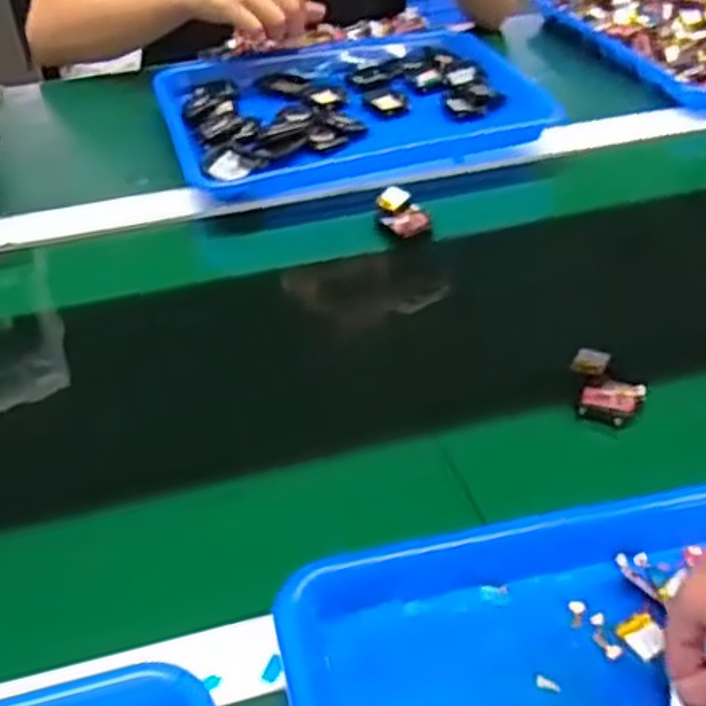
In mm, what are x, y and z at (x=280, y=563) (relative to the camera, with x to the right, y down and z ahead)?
(-84, 245, 1038)

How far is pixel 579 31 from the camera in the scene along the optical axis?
97.7cm

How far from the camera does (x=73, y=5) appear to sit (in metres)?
0.89

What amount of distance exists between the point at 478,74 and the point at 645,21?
20.3 cm

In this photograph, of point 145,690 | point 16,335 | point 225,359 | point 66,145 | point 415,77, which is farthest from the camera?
point 225,359

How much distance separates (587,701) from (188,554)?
0.69 m

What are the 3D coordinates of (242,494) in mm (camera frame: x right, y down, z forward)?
(-130, 166, 1051)

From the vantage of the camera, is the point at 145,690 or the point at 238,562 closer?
the point at 145,690

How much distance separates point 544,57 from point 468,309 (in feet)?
0.98

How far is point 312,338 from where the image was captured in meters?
1.12

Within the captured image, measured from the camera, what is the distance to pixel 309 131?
0.80 metres

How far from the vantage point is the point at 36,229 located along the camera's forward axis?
73.3 centimetres

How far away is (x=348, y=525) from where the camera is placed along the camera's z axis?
1056 millimetres

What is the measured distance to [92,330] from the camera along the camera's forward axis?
104.0cm

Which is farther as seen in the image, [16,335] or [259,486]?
[259,486]

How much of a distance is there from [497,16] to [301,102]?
0.907 feet

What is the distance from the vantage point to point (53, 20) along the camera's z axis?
0.90 meters

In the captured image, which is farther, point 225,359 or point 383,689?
point 225,359

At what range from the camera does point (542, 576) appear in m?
0.46

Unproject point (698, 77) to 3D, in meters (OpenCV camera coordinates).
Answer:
(0.325, -0.258, 0.865)

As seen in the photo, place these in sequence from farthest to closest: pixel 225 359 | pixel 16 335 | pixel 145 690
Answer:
pixel 225 359 → pixel 16 335 → pixel 145 690

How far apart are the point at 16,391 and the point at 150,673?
469 mm
